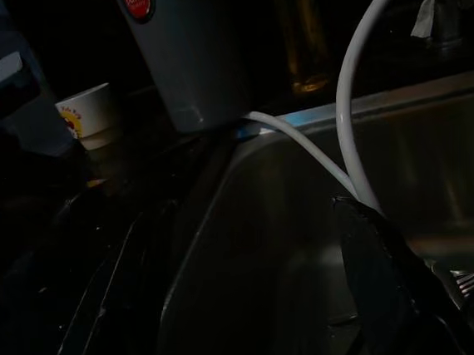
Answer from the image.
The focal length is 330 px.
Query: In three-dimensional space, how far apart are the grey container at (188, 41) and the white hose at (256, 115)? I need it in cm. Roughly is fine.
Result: 12 cm.
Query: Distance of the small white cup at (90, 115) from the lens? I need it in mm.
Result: 480 mm.
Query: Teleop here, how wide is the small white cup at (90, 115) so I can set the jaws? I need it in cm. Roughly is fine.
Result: 7 cm.
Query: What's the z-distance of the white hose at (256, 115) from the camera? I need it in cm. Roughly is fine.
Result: 42 cm.
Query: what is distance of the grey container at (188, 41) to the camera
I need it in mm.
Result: 363 mm.
